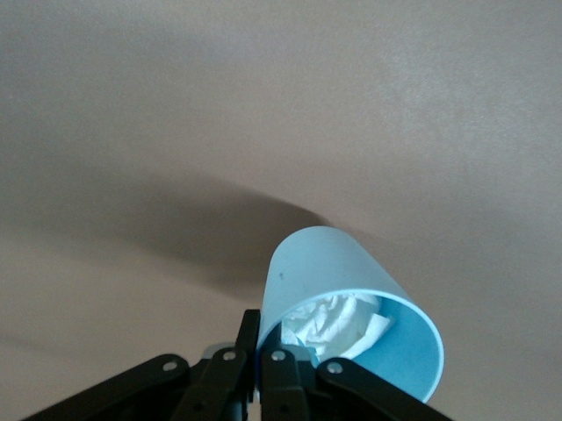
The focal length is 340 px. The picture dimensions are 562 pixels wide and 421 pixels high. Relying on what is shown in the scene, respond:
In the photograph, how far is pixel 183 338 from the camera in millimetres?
250

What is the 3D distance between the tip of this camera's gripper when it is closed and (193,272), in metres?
0.085

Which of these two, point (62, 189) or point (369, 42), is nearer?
point (369, 42)

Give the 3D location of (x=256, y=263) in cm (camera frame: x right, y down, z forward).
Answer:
(-1.8, 3.3, 22.7)

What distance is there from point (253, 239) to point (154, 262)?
69mm

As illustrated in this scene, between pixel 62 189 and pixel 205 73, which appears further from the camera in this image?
pixel 62 189

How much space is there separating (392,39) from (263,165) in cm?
9.6

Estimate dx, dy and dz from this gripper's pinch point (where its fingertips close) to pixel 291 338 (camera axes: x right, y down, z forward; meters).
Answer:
(0.014, -0.001, 0.005)

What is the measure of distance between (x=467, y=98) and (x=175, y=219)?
0.607 ft

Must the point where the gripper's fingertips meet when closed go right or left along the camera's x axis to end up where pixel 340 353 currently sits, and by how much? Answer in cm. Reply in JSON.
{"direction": "right", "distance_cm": 4.0}

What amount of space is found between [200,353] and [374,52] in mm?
234

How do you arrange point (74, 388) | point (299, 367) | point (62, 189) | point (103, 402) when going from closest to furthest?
point (103, 402) → point (299, 367) → point (62, 189) → point (74, 388)

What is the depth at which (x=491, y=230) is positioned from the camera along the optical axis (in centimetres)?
21.8

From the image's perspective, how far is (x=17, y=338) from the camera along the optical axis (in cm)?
24.9

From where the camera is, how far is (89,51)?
0.176 m

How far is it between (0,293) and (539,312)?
382 mm

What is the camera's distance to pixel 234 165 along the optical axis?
201mm

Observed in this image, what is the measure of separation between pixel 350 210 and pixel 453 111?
0.262ft

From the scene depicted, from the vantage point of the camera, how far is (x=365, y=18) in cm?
17.2

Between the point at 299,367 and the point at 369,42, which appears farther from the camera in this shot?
the point at 369,42

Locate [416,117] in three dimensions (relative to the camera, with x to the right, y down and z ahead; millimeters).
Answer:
(75, -54, 191)

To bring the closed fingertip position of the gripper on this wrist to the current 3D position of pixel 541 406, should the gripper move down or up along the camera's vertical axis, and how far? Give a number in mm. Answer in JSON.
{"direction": "down", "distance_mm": 98}

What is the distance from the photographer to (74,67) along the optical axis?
0.179 m

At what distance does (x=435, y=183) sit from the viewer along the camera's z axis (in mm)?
206

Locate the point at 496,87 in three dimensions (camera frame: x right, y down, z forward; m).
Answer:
(0.117, -0.070, 0.185)

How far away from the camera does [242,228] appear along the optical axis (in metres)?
0.216

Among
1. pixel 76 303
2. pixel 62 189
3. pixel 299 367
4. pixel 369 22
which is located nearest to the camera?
pixel 299 367
